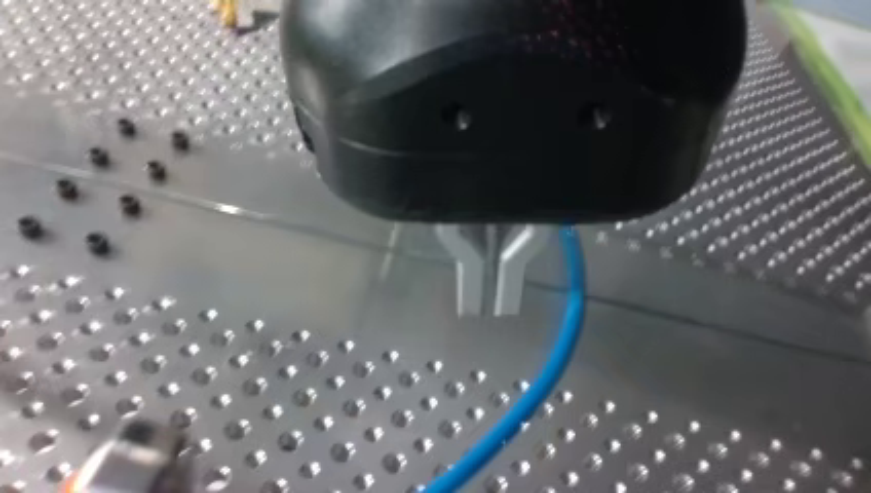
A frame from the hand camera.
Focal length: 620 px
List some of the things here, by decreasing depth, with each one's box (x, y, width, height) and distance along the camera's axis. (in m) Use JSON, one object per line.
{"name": "small black bolt", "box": [171, 129, 20, 23], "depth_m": 0.343}
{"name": "small black bolt", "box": [117, 117, 21, 21], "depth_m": 0.343}
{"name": "small black bolt", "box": [146, 160, 20, 23], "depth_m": 0.322}
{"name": "small black bolt", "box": [88, 148, 21, 20], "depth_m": 0.320}
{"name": "small black bolt", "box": [119, 195, 23, 23], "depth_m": 0.300}
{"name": "small black bolt", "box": [55, 179, 23, 22], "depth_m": 0.298}
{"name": "silver metal part", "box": [0, 0, 871, 493], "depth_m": 0.291}
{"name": "small black bolt", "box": [84, 232, 27, 25], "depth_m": 0.279}
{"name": "small black bolt", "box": [18, 216, 25, 24], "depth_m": 0.276}

